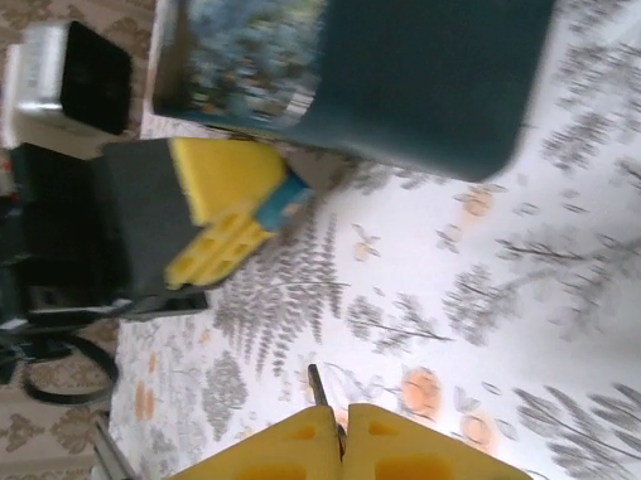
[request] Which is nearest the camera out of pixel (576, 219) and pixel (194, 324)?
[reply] Pixel (576, 219)
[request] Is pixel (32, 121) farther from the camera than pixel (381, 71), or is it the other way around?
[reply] Pixel (32, 121)
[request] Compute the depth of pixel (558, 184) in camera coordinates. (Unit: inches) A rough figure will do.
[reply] Roughly 5 inches
